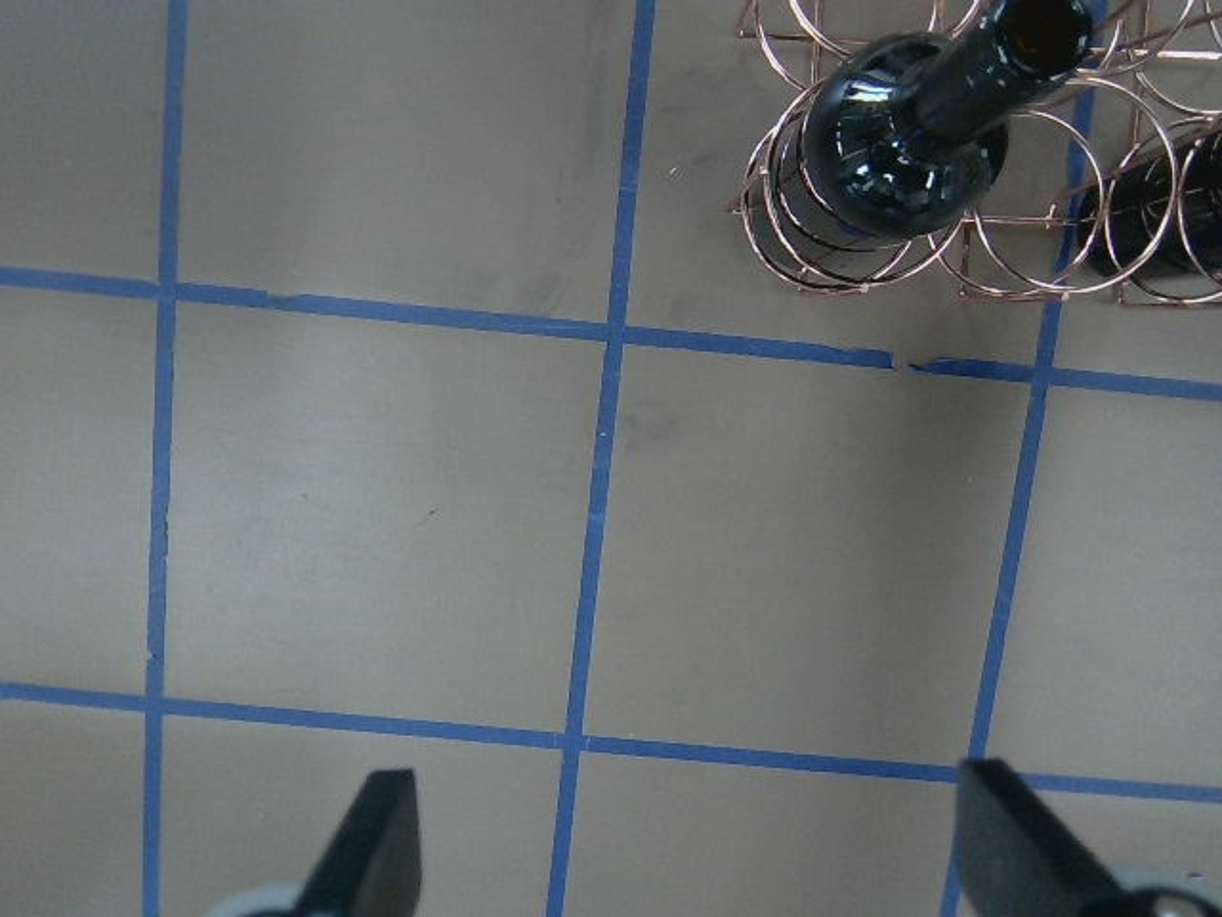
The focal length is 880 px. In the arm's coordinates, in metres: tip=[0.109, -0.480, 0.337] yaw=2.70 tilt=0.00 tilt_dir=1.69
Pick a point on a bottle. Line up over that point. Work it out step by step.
Bottle: pixel (898, 144)
Going straight down, the gripper lands at: (638, 505)
Error right in the picture ~ 0.086 m
Error up in the picture ~ 0.149 m
Picture right, in the arm's axes = (cos(yaw), sin(yaw)) = (cos(2.70), sin(2.70)) = (-0.904, 0.427)
Picture up, in the arm's axes = (-sin(yaw), cos(yaw)) = (-0.427, -0.904)
Move = error right * picture right + error up * picture up = 0.086 * (-0.904, 0.427) + 0.149 * (-0.427, -0.904) = (-0.141, -0.098) m
New position = tip + move = (0.109, -0.480) + (-0.141, -0.098) = (-0.032, -0.578) m
Length of the move = sqrt((-0.141)**2 + (-0.098)**2) = 0.172 m
Lined up to begin with (within 0.02 m)? 0.172 >= 0.02, so no
